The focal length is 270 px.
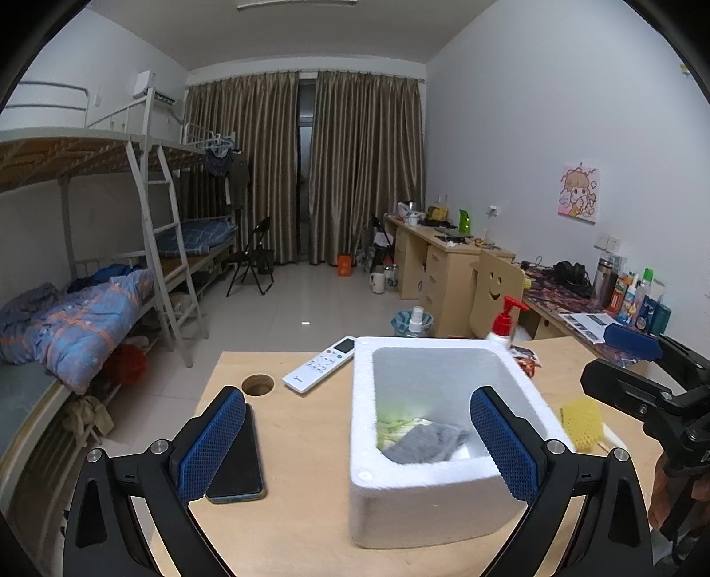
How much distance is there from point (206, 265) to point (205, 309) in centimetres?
63.0

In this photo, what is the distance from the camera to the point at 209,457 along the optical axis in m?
0.073

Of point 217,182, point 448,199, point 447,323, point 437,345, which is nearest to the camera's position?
point 437,345

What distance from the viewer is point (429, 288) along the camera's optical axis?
6.492ft

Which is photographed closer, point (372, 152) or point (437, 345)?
point (437, 345)

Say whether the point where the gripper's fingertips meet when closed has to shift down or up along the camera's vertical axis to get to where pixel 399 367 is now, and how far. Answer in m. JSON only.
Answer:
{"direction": "down", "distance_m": 0.029}

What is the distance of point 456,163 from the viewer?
2405 millimetres

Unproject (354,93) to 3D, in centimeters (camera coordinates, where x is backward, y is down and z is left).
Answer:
(-274.1, -278.9, 3.3)

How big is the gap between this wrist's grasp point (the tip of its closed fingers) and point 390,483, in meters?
0.070

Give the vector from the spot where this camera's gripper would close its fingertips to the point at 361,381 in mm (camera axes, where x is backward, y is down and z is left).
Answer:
(-94, 27, -4)

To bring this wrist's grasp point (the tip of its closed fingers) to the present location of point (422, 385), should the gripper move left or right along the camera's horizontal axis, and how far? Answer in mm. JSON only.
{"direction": "right", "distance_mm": 74}

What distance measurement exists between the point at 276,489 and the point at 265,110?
3.799m

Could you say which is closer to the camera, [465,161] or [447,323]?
[447,323]

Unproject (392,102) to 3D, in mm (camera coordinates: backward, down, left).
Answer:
(-2831, -2725, -470)

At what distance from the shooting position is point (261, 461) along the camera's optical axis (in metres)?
0.296

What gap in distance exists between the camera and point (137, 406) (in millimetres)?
1102

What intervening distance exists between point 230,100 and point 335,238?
97.74 inches

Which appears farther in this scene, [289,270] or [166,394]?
[289,270]

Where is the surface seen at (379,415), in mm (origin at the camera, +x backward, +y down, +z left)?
(-309, 127, -27)

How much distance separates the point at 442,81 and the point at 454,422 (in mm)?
3607

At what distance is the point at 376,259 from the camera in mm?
3144

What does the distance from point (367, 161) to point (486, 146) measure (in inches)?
66.84

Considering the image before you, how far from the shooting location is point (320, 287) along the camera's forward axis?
9.523 feet

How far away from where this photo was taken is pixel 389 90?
2.756 m

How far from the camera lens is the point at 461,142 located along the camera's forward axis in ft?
7.317

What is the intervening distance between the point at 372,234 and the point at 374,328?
4.650 feet

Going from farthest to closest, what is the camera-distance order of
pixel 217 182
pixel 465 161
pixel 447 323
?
pixel 217 182
pixel 465 161
pixel 447 323
